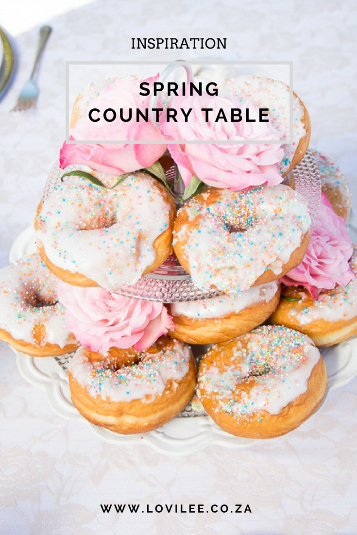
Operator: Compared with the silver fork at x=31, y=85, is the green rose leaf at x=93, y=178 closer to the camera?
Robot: Yes.
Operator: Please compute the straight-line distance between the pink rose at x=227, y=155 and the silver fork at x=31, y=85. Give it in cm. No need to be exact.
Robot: 57 centimetres.
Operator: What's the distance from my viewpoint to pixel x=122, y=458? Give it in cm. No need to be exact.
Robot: 67 centimetres.
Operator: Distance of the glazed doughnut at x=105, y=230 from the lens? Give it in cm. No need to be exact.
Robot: 57 centimetres.
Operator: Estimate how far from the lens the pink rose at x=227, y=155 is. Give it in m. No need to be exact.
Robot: 0.55 metres.
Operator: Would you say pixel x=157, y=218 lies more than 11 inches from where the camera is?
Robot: Yes.
